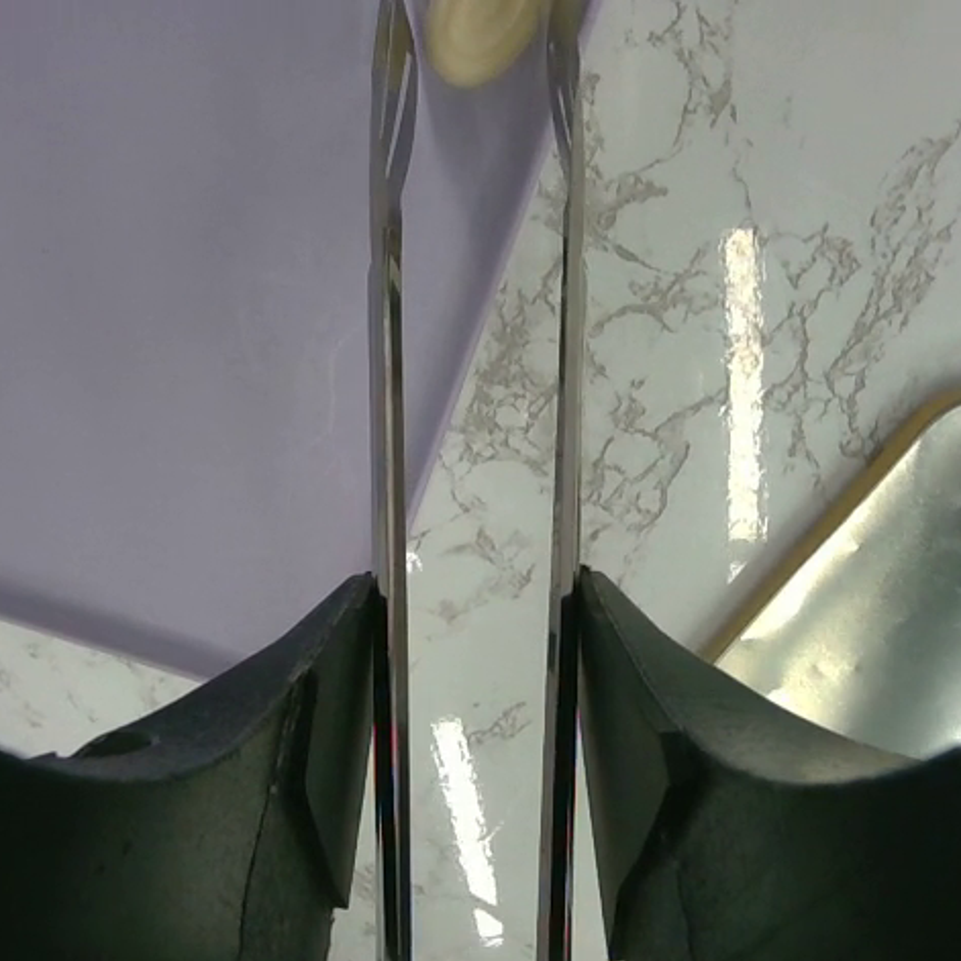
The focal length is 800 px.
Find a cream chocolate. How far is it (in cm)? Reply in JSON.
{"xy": [482, 31], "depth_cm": 19.6}
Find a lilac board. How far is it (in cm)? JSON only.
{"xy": [84, 307], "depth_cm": 23.8}
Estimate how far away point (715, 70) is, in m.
0.21
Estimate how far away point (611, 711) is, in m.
0.10
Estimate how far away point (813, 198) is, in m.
0.22
